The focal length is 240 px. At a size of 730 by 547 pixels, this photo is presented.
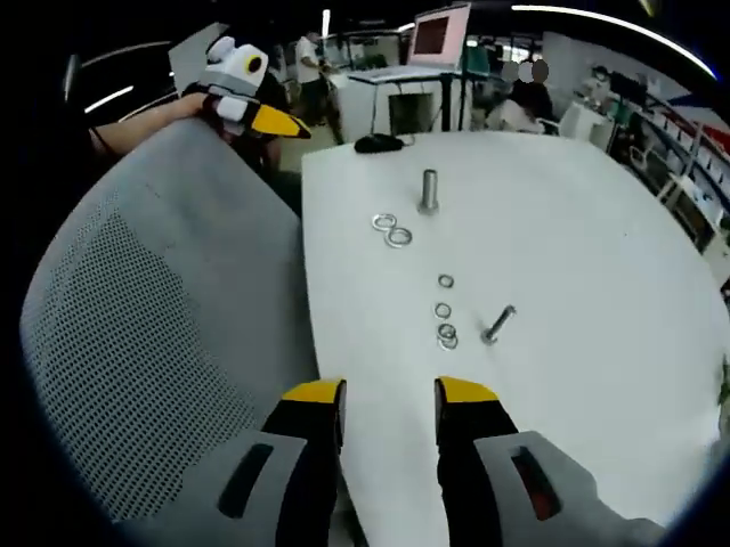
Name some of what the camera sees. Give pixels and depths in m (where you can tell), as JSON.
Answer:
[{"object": "table", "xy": [593, 228]}, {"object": "slim stud", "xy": [497, 325], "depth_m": 0.192}, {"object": "thick stud", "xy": [429, 190], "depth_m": 0.316}]

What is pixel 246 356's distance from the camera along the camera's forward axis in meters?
0.171

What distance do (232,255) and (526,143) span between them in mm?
791

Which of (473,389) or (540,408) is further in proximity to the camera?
(540,408)

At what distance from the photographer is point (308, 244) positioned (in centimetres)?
32.6

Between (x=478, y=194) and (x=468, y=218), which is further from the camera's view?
(x=478, y=194)

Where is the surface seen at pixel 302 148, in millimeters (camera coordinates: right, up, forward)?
(-864, 1411, 2383)

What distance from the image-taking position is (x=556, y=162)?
48.4 centimetres

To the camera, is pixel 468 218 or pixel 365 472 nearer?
pixel 365 472

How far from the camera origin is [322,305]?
26.2 cm

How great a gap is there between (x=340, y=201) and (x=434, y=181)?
161mm

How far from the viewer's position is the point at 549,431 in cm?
15.1

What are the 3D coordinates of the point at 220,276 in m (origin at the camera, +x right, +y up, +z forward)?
(-0.140, -0.003, 0.180)

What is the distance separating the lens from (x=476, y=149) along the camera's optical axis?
1.650 ft

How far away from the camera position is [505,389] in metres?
0.188

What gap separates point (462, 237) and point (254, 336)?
27.7 centimetres

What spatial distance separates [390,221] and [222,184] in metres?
0.231

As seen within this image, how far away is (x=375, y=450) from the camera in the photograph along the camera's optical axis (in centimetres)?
16.6
